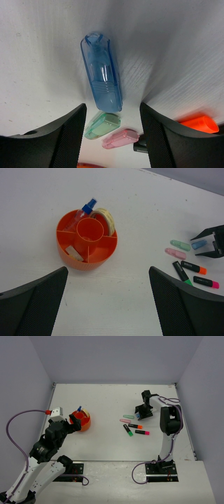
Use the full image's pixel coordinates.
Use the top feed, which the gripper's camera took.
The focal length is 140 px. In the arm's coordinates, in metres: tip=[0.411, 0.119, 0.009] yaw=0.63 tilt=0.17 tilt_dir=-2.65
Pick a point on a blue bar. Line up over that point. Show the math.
Blue bar: at (101, 73)
Where the gripper would land: (113, 102)
Offset right in the picture ~ -0.007 m
Offset up in the picture ~ 0.051 m
Picture right, in the arm's axes = (cos(yaw), sin(yaw)) = (cos(0.63), sin(0.63)) = (0.808, 0.589)
Picture up, in the arm's axes = (-sin(yaw), cos(yaw)) = (-0.589, 0.808)
Move = offset right * picture right + offset up * picture up = -0.007 * (0.808, 0.589) + 0.051 * (-0.589, 0.808) = (-0.036, 0.037) m
Goal = tip + move = (0.411, 0.119) + (-0.036, 0.037) = (0.375, 0.156) m
Length of the move = sqrt((-0.036)**2 + 0.037**2) = 0.052 m
Lined up to begin with (within 0.02 m)? 0.052 >= 0.02, so no
